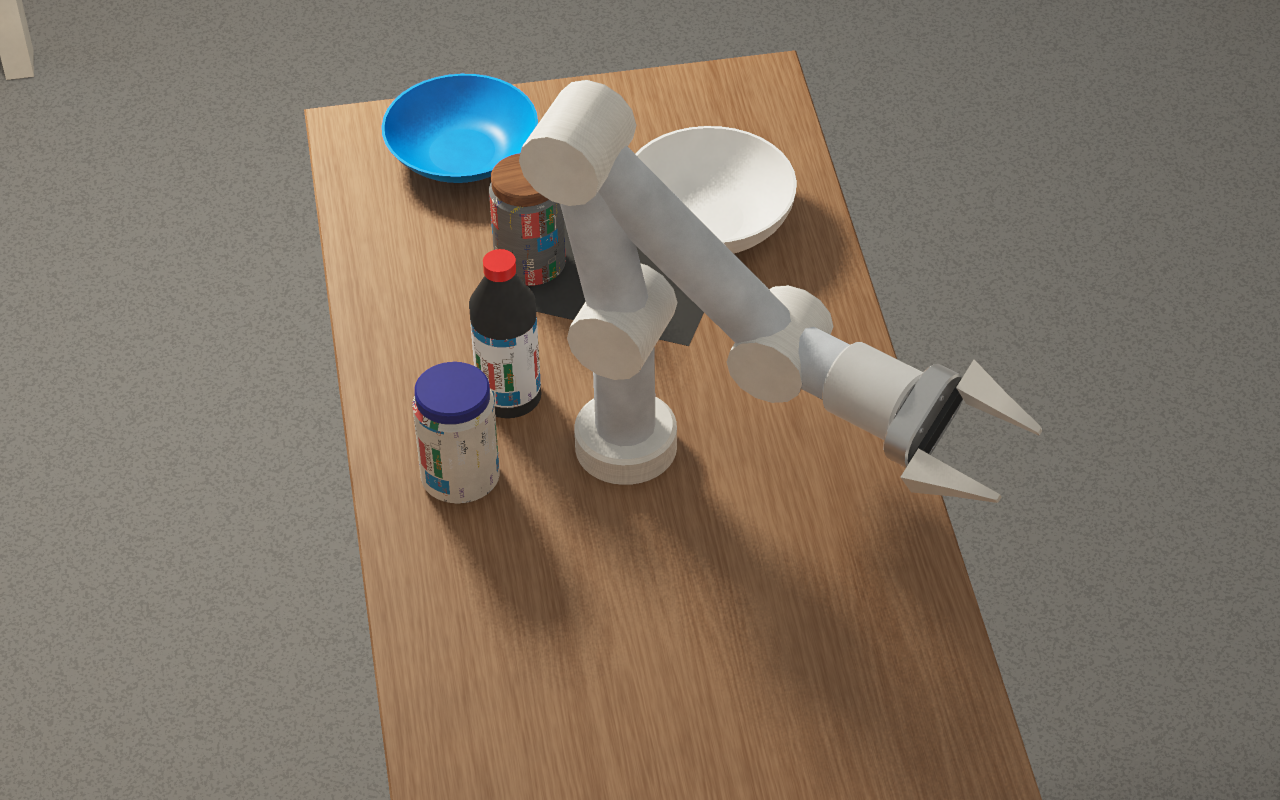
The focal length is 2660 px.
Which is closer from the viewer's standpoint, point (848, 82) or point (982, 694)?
point (982, 694)

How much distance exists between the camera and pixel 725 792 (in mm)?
2242

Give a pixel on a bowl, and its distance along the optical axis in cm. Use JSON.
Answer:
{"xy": [725, 180], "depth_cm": 275.6}

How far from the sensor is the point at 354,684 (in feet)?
11.25

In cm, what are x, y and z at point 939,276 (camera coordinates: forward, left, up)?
(392.9, -44.3, 18.3)

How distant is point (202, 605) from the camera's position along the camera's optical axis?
3522 millimetres

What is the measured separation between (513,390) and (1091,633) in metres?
1.23

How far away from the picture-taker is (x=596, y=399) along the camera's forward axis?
2447mm

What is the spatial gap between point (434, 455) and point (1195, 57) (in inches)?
87.38

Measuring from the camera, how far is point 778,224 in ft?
8.71

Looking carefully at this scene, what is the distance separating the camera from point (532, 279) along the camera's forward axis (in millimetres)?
2651

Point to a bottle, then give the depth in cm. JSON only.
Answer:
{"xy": [506, 336], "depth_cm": 246.1}

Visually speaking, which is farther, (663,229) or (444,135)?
(444,135)

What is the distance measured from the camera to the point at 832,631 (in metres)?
2.36

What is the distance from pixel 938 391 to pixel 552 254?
0.49 meters

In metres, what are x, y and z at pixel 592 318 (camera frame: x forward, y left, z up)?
(2.340, 0.042, 0.072)

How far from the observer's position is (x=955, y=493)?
7.591ft

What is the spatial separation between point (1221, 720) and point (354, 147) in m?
1.36

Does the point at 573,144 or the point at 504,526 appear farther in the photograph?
the point at 504,526
